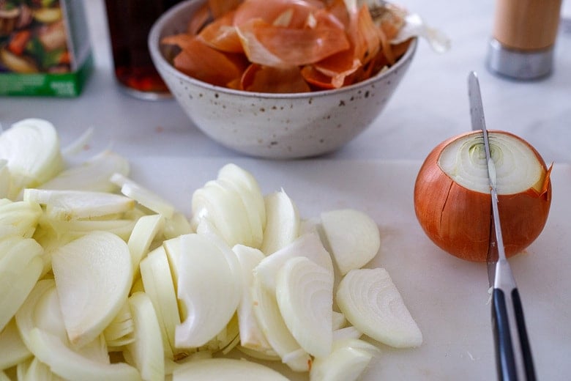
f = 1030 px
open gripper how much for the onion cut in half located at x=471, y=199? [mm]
80 millimetres
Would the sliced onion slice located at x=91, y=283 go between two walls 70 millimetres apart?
yep
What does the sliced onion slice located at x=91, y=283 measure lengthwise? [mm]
66 millimetres
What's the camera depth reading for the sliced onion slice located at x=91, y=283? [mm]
570 millimetres
